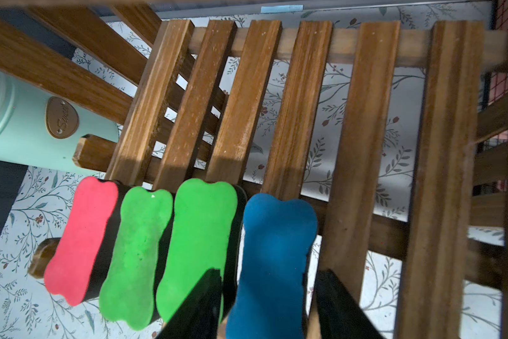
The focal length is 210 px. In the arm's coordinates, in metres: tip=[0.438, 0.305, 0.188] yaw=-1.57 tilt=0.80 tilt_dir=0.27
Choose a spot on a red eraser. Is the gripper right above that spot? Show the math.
Red eraser: pixel (67, 277)
Where the gripper would land: (275, 277)
Offset right in the picture ~ -0.132 m
Offset up in the picture ~ -0.008 m
Picture right, in the arm's axes = (cos(yaw), sin(yaw)) = (cos(-1.57), sin(-1.57)) = (0.001, -1.000)
Picture up, in the arm's axes = (-sin(yaw), cos(yaw)) = (1.000, 0.001)
Move = offset right * picture right + offset up * picture up = -0.132 * (0.001, -1.000) + (-0.008) * (1.000, 0.001) = (-0.008, 0.132) m
Target = tip + move = (0.438, 0.305) + (-0.008, 0.132) = (0.430, 0.437) m
Distance to move = sqrt((-0.008)**2 + 0.132**2) = 0.132 m
Lined up (within 0.02 m)? 0.132 >= 0.02, so no
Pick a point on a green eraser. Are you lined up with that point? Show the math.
Green eraser: pixel (146, 208)
Where the gripper would land: (275, 277)
Offset right in the picture ~ -0.079 m
Offset up in the picture ~ 0.031 m
Picture right, in the arm's axes = (cos(yaw), sin(yaw)) = (cos(-1.57), sin(-1.57)) = (0.001, -1.000)
Picture up, in the arm's axes = (-sin(yaw), cos(yaw)) = (1.000, 0.001)
Move = offset right * picture right + offset up * picture up = -0.079 * (0.001, -1.000) + 0.031 * (1.000, 0.001) = (0.031, 0.079) m
Target = tip + move = (0.438, 0.305) + (0.031, 0.079) = (0.469, 0.384) m
Distance to move = sqrt(0.031**2 + 0.079**2) = 0.085 m
Lined up (within 0.02 m)? 0.085 >= 0.02, so no
